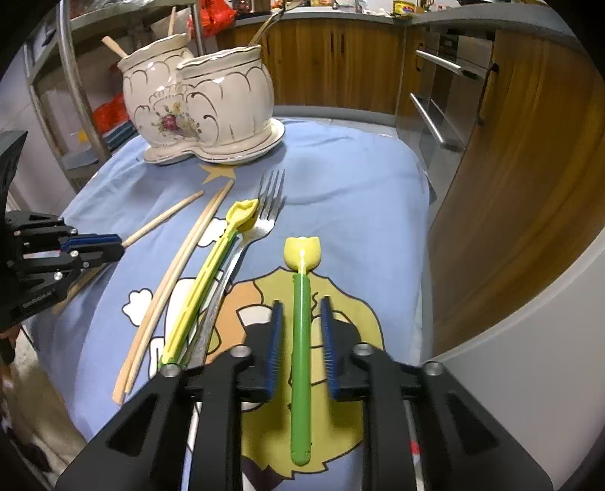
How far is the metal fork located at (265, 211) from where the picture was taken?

177 millimetres

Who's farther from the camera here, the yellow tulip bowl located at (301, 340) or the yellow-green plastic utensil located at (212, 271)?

the yellow-green plastic utensil

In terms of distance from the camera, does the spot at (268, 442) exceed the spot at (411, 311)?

no

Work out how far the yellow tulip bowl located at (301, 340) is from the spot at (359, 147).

203 millimetres

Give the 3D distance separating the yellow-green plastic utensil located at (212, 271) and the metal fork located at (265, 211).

64 millimetres

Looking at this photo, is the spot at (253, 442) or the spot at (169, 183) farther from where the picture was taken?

the spot at (169, 183)

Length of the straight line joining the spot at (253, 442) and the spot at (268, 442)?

7 millimetres

